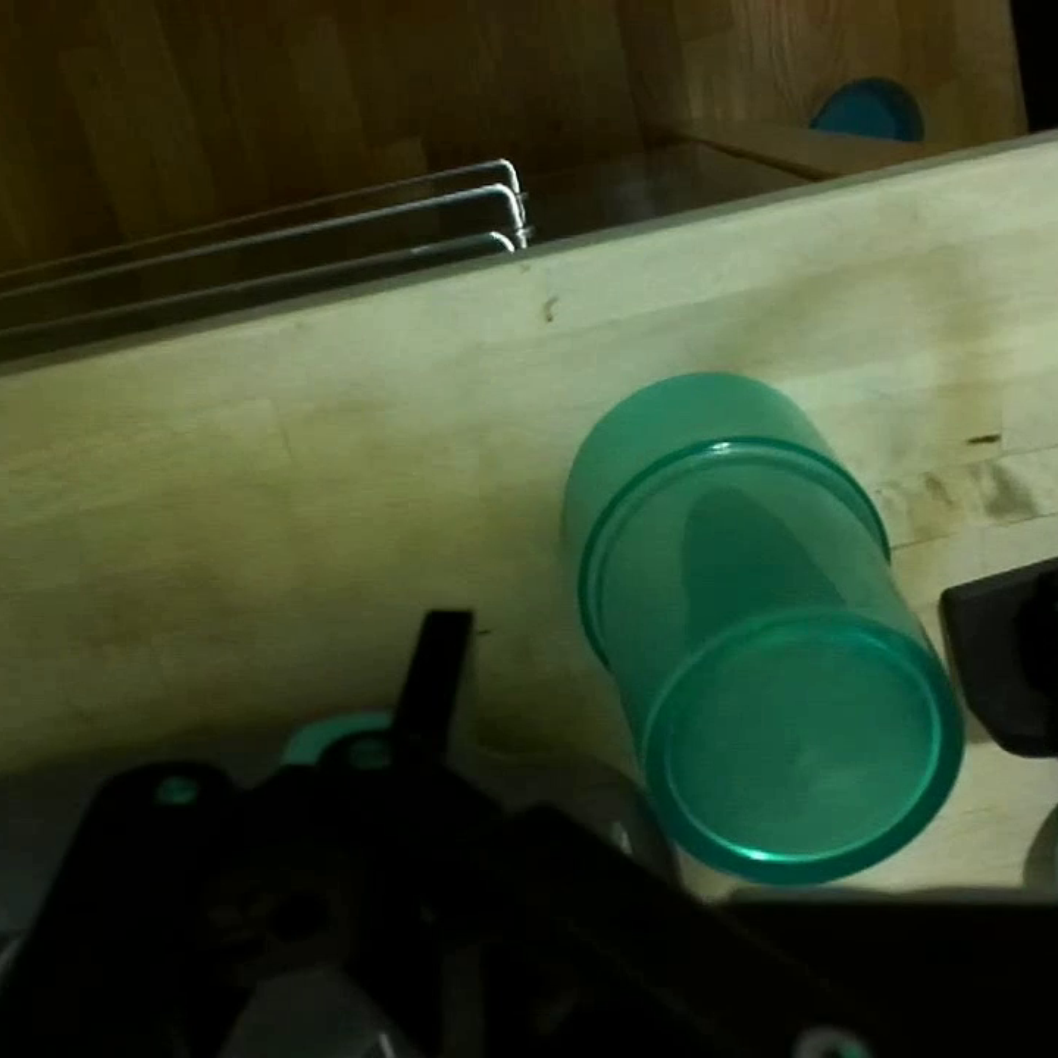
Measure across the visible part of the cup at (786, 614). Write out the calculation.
Real size: about 6.6 cm
Edge pixels: (616, 682), (890, 574)
Size in the image = sqrt((890 - 616)^2 + (682 - 574)^2) = 295 px
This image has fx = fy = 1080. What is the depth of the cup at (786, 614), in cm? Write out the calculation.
Distance = focal length * real size / size in the image = 1080 * 6.6 / 295 = 24.2 cm
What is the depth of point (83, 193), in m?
1.181
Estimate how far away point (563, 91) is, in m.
1.152
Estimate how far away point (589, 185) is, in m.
1.192
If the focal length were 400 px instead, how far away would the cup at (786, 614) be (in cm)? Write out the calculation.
Distance = focal length * real size / size in the image = 400 * 6.6 / 295 = 8.9 cm
